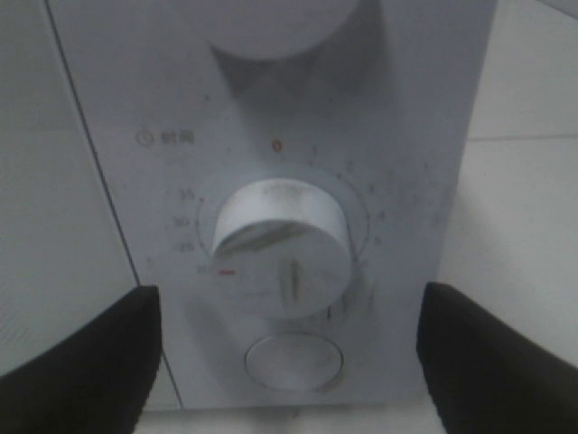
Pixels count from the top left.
What is the remaining forward travel for the fingers to reach the round button? (Unit: m)
0.031 meters
How far would my fingertips travel in a straight line to get to the timer knob? (Unit: m)
0.022 meters
how about the round button, up or down from the tool axis in the gripper cam?
down
